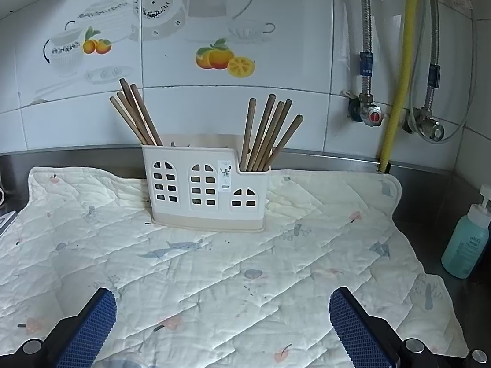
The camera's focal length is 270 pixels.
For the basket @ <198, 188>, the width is 18.7 cm.
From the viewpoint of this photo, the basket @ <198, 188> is 40.7 cm away.
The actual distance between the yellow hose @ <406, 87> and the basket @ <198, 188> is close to 39.8 cm.
